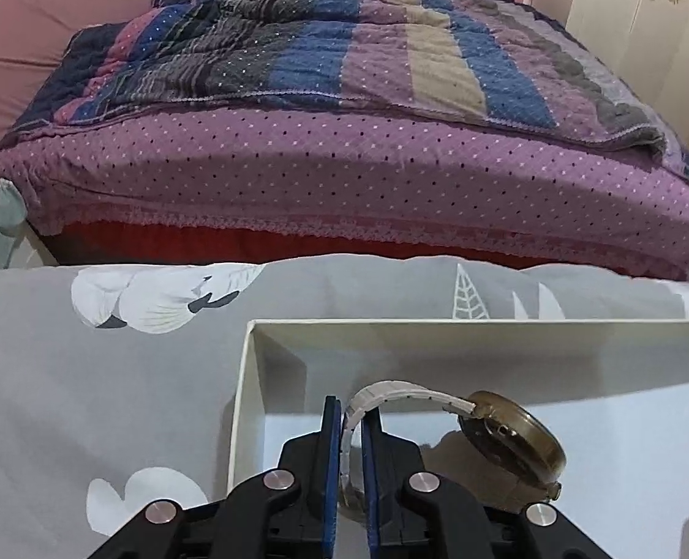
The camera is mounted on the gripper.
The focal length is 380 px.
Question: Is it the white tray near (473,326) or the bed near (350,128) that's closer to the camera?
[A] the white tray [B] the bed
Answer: A

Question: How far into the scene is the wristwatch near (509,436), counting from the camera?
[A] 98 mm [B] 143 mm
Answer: A

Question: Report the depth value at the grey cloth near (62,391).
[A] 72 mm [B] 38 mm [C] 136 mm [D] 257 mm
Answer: C

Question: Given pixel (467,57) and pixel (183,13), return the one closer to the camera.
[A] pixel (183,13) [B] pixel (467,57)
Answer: B

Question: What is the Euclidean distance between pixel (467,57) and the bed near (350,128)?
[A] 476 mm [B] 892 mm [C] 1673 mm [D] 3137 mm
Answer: A

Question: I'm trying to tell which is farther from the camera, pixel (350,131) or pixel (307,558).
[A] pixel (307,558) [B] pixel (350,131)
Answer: B

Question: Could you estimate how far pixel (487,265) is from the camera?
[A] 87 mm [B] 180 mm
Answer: B

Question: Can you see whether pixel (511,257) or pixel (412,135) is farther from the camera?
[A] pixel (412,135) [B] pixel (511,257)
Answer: B

